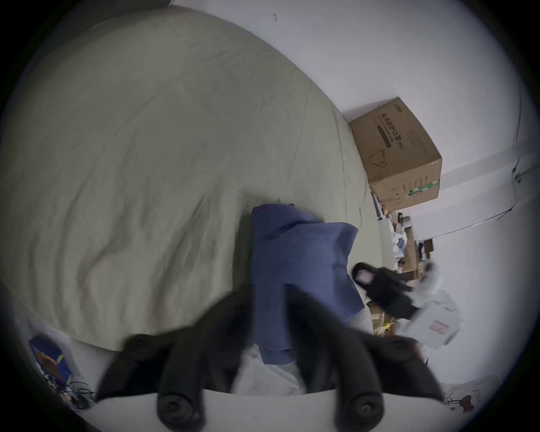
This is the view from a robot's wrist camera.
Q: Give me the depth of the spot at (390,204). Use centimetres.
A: The spot at (390,204) has a depth from the camera of 97.6 cm.
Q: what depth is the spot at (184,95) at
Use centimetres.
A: The z-distance from the camera to the spot at (184,95) is 16.7 cm.
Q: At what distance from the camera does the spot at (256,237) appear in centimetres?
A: The spot at (256,237) appears at a camera distance of 18.2 cm.
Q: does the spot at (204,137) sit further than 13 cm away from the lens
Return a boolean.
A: True
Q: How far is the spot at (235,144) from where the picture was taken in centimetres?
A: The range from the camera to the spot at (235,144) is 21.0 cm.
